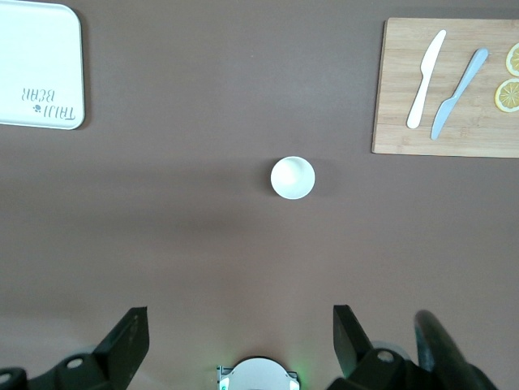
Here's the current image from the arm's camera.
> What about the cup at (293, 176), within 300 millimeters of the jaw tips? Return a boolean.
false
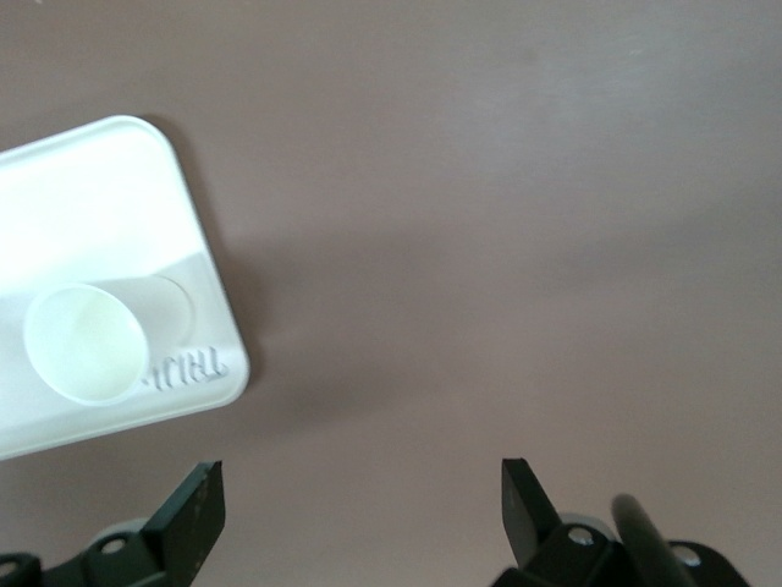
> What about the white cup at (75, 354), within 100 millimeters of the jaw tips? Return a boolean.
false
